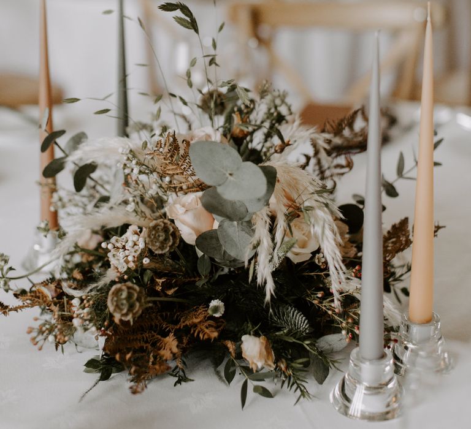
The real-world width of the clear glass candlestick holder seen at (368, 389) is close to 5.1 cm.
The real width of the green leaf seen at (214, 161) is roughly 3.9 cm.
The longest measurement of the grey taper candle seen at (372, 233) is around 23.3 cm.
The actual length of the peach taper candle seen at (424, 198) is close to 24.6 cm.
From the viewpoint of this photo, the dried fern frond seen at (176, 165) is 69.1 cm away.
